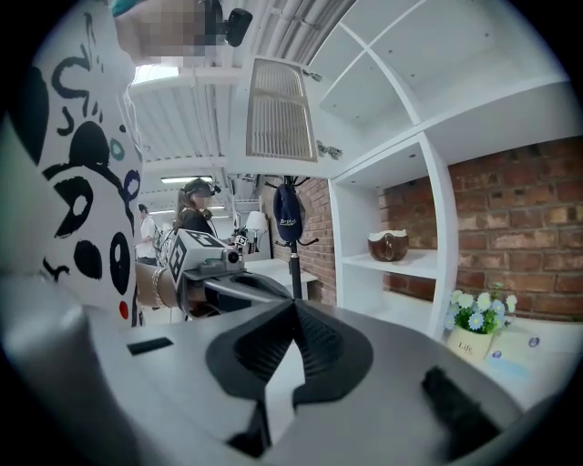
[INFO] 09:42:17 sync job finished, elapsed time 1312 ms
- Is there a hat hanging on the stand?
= Yes, a dark blue cap is hanging on it.
- Range to the point at (314, 224)? Use inches. Leave out the unit.
= 43.9
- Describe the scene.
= A wide-angle view shows a bright indoor space with brick walls and white shelving, with a gripper in the foreground. A person in a white top with black cartoon drawings is close by on the left, and other people are in the background. A pot of flowers sits on the right and a dark stand is in the middle.
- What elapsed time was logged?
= The logged elapsed time was 1312 ms.
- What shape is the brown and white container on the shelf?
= Rounded, like a bowl
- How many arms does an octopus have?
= An octopus has eight arms.
